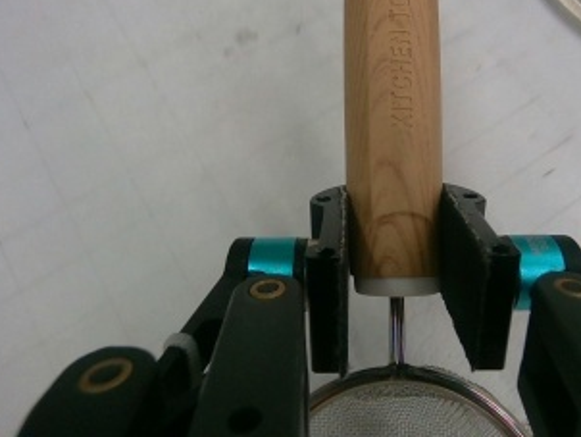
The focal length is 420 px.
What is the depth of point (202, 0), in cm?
17.4
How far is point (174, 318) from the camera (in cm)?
13.4
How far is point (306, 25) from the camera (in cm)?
17.0
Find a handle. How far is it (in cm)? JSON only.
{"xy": [391, 0], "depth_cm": 9.7}
